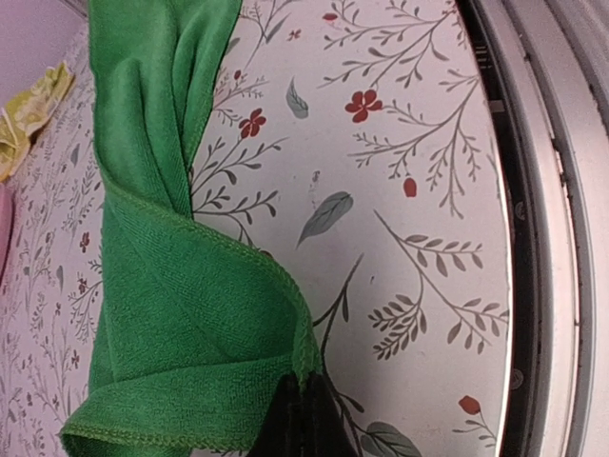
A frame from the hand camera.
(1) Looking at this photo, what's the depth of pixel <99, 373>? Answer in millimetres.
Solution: 144
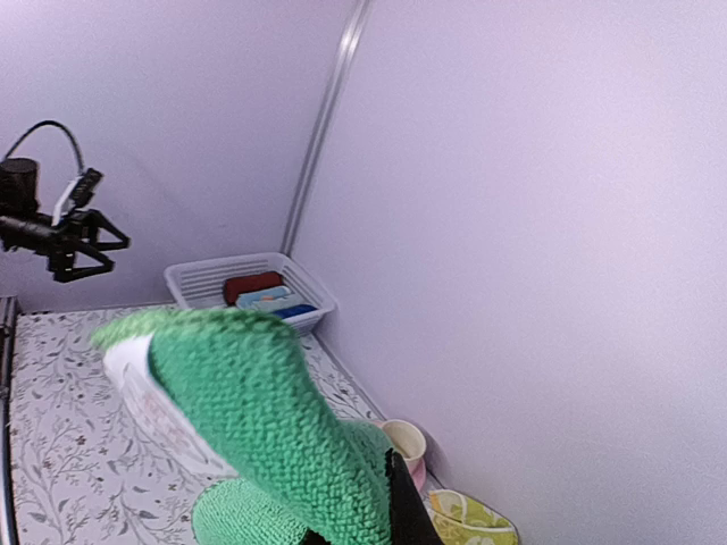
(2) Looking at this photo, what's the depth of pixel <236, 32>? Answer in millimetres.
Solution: 664
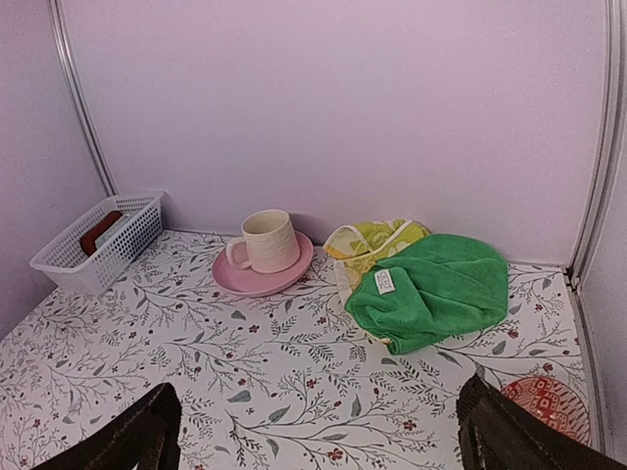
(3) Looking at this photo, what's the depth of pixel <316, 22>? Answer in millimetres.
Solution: 456
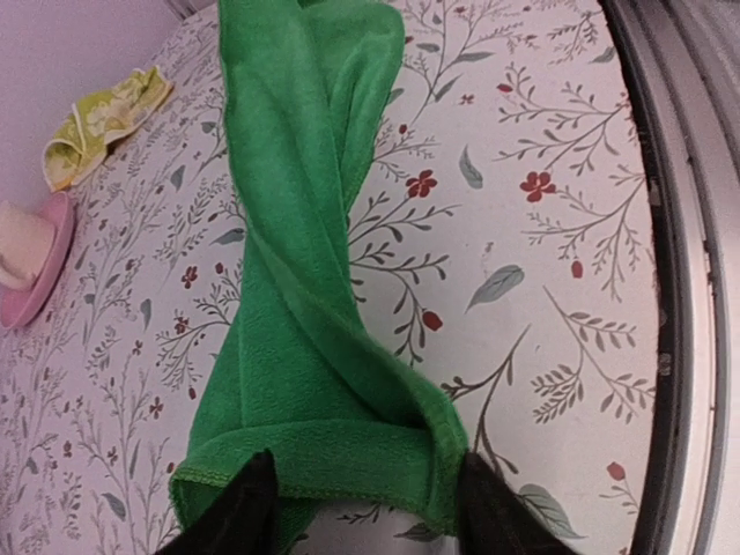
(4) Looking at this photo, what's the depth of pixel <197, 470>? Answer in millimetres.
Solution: 130
